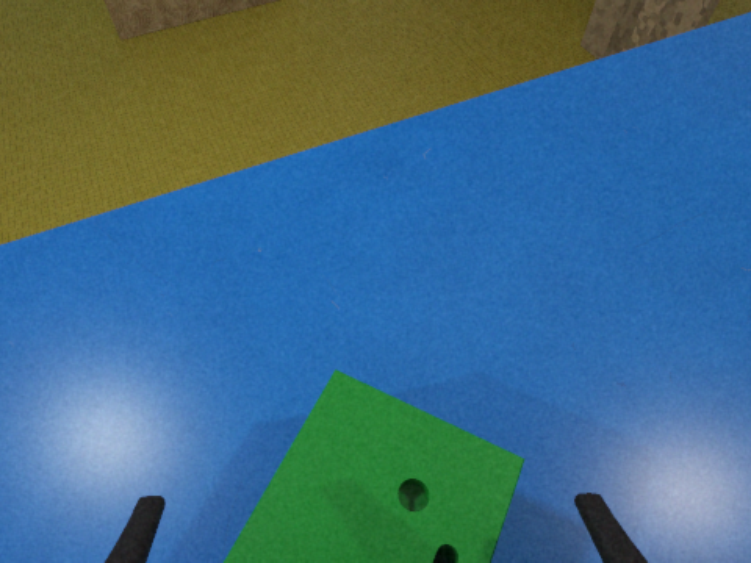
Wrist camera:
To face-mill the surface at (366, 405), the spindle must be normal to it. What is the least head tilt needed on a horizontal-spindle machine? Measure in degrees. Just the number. 90
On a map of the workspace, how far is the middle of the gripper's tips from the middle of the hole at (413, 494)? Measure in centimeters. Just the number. 1.5
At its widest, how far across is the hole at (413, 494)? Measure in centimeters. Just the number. 1.0
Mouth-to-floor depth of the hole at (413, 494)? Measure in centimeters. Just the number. 0.7
